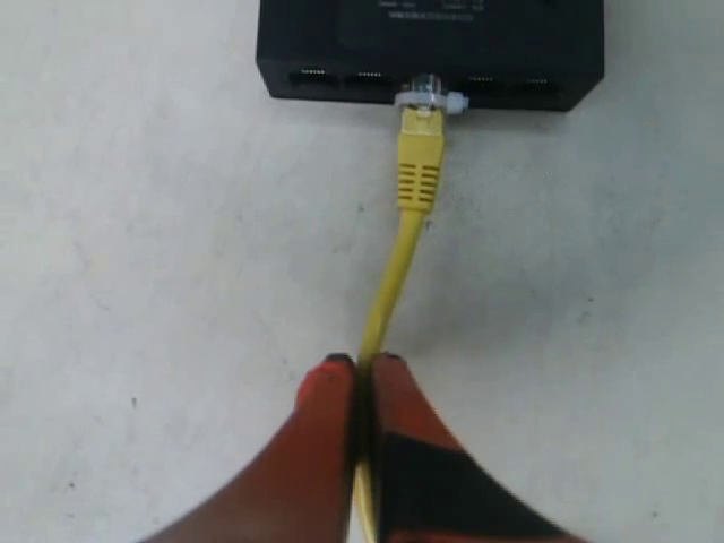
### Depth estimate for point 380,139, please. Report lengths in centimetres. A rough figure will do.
15 cm.

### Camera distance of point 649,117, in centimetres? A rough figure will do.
The camera is 15 cm from point 649,117.

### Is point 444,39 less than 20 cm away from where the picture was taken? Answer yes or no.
Yes

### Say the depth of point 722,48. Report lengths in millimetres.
It's about 151 mm away.

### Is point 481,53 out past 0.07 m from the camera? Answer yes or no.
Yes

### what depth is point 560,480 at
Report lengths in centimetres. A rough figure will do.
About 14 cm from the camera.

